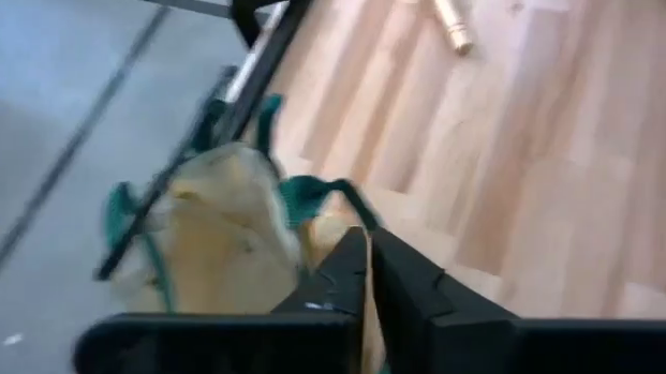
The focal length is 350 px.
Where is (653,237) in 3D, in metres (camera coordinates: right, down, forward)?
(0.256, 0.040, 0.272)

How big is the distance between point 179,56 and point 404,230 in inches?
64.04

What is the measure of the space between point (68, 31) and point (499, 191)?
2278 mm

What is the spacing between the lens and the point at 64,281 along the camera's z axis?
129.8 cm

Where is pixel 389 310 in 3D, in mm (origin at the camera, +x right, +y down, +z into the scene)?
(13, 29, 81)

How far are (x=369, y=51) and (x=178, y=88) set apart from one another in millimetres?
1378

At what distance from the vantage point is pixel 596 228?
28.2 cm

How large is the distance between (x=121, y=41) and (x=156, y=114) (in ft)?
1.720

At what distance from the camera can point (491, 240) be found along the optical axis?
0.962 feet

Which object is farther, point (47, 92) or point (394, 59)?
point (47, 92)

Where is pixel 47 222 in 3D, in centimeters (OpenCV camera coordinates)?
(-116.1, 14.4, 140.3)

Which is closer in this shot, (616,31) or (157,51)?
(616,31)

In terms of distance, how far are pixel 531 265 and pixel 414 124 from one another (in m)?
0.163

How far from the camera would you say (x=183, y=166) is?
0.202 m

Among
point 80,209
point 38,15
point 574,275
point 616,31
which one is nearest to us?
point 574,275

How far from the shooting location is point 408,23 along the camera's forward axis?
1.280 ft

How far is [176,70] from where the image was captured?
5.134ft

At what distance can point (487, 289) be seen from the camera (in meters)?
0.281

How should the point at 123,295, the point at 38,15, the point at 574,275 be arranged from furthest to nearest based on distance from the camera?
1. the point at 38,15
2. the point at 574,275
3. the point at 123,295

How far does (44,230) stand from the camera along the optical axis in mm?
1391

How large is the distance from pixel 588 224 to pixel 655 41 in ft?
0.667

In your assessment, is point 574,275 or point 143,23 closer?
point 574,275

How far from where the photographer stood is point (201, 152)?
0.669 ft
